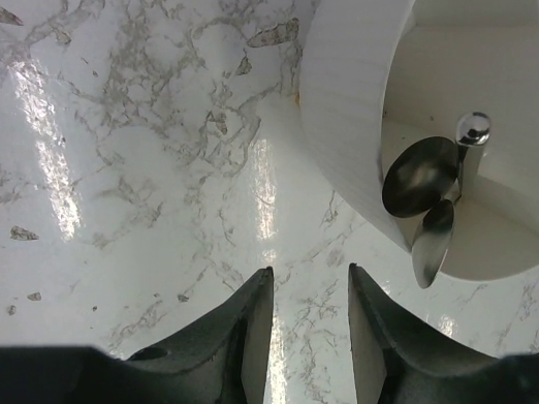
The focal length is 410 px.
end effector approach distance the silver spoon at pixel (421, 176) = 0.014 metres
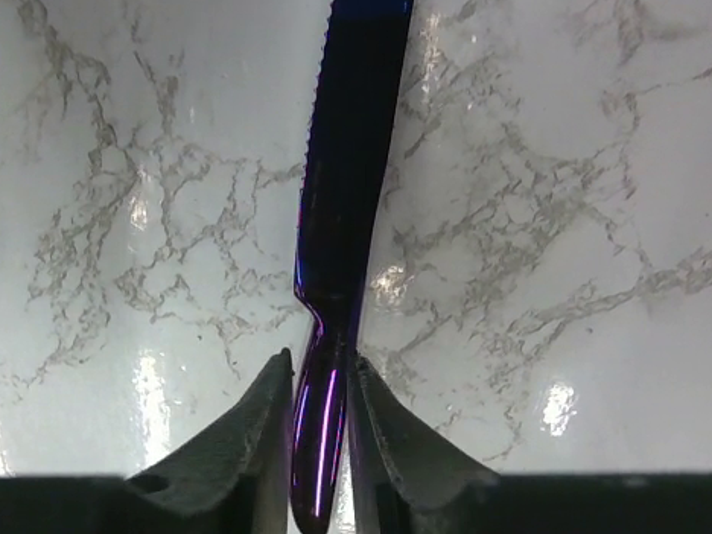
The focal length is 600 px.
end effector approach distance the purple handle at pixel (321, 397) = 0.009 metres
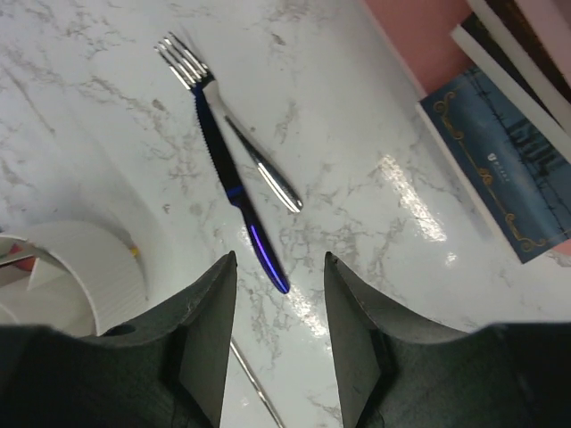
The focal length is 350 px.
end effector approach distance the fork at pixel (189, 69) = 0.232 metres
